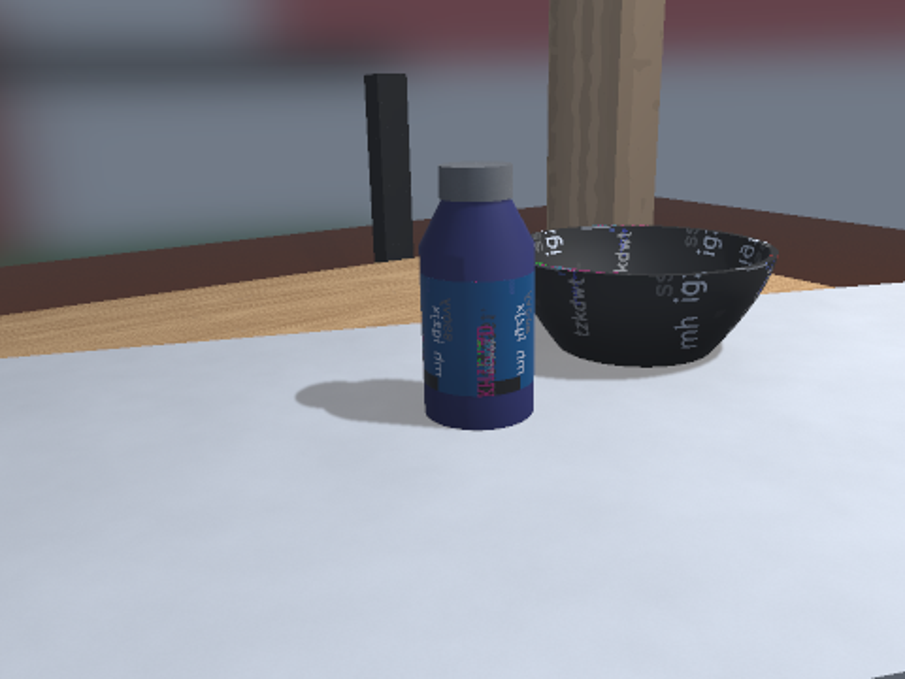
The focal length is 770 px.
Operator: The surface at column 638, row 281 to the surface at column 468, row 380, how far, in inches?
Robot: 3.7 inches
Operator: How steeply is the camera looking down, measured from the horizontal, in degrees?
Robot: 18°
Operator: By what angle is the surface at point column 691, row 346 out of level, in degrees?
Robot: 55°
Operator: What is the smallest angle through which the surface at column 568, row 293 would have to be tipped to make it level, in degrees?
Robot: 69°
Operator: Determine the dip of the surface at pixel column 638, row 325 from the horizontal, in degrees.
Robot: 61°
